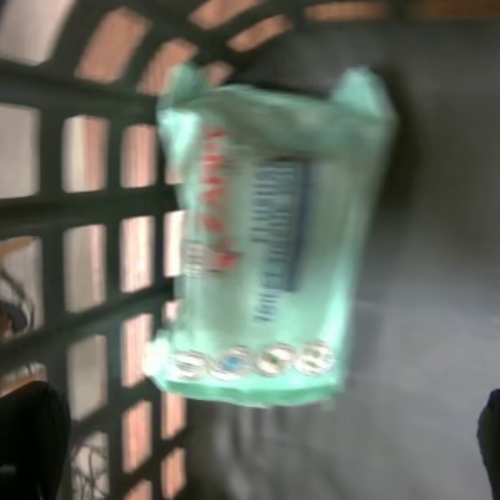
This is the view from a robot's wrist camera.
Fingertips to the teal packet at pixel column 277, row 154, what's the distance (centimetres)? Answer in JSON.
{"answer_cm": 7}
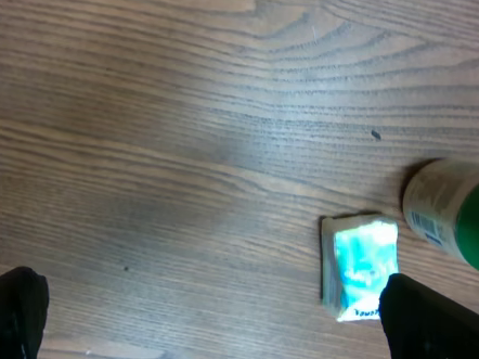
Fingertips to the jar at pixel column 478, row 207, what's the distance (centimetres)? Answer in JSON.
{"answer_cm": 19}
